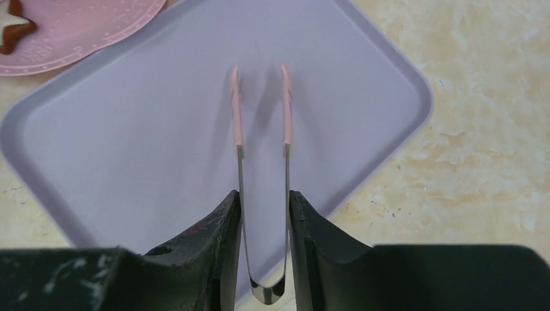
The Euclidean distance from the surface at (x=313, y=121) to the surface at (x=251, y=251) measures 0.12 meters.
The surface at (x=251, y=251) is at a depth of 0.22 meters.
In this image, the depth of the surface at (x=219, y=128) is roughly 0.24 meters.
The surface at (x=529, y=130) sits 0.28 meters from the camera.
Straight-line distance, the surface at (x=425, y=197) to the surface at (x=219, y=128): 0.19 meters.
The camera sees the surface at (x=425, y=197) at a depth of 0.25 meters.
The surface at (x=529, y=130) lies at a distance from the surface at (x=281, y=50) of about 0.26 meters.
In camera coordinates, the surface at (x=313, y=95) has a depth of 0.25 meters.
